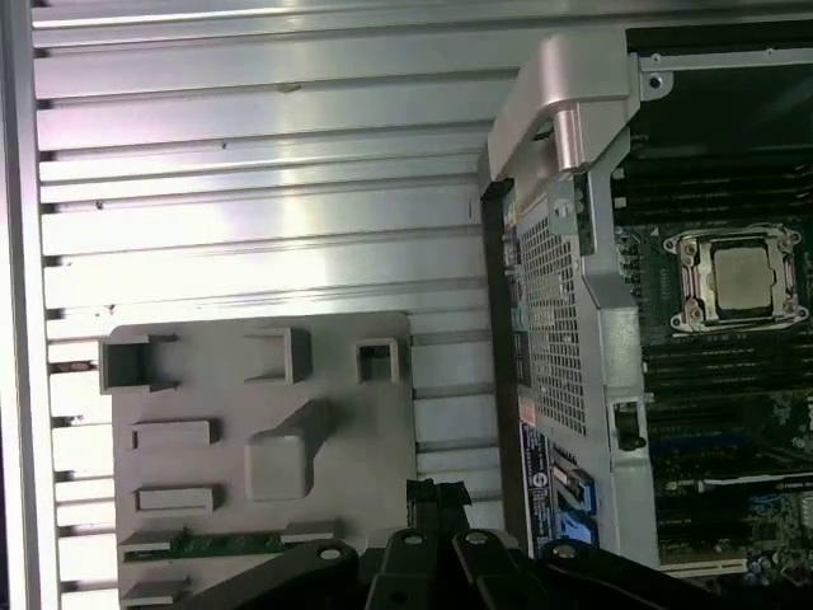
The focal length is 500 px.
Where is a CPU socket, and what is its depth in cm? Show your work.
Location: (738, 272)
Endpoints: (681, 284), (795, 274)
Span in pixels = √((795 − 681)² + (284 − 274)²) = 114 px
True span ≈ 8.4 cm
Distance from the camera = focal length × true span / span in pixels = 500 × 8.4 / 114 = 36.8 cm
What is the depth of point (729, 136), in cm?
33.7
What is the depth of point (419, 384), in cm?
37.2
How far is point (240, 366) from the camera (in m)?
0.363
